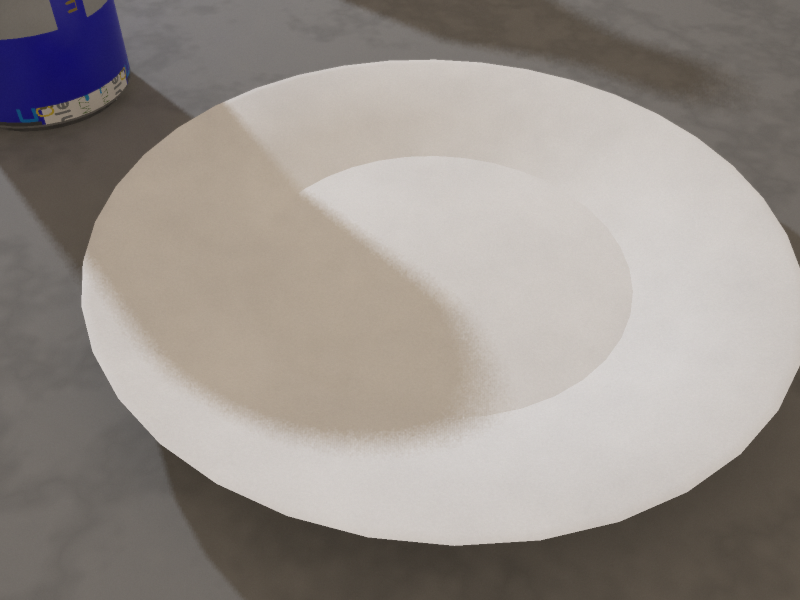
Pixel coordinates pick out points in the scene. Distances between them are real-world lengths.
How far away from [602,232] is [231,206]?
13.5cm

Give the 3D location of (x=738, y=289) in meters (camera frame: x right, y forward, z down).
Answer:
(0.107, 0.256, -0.003)

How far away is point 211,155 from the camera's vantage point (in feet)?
0.995

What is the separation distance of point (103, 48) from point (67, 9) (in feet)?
0.081

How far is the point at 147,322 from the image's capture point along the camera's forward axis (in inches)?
9.48

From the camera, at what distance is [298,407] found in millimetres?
228

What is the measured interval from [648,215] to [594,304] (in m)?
0.049

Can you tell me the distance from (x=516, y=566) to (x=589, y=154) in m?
0.173

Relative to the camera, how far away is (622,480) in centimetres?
20.1

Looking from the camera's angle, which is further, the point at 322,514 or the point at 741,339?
the point at 741,339

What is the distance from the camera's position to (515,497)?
0.653ft

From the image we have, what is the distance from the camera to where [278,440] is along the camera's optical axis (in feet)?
0.699

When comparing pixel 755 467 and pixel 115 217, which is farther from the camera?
pixel 115 217

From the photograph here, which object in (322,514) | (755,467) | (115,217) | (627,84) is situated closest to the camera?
(322,514)

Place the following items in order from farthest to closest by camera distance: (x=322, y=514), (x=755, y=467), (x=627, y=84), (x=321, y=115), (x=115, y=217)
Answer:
(x=627, y=84) → (x=321, y=115) → (x=115, y=217) → (x=755, y=467) → (x=322, y=514)

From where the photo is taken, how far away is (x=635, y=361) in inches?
9.61

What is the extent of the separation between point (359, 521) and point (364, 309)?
8.8cm

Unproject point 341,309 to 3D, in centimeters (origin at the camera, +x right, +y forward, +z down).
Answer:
(-1.9, 26.2, 0.3)

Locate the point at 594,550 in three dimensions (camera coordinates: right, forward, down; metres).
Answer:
(0.050, 0.207, 0.064)

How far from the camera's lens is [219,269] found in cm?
27.0

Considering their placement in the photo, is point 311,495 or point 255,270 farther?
point 255,270

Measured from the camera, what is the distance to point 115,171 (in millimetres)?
321

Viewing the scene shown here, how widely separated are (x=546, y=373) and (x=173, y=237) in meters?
0.132
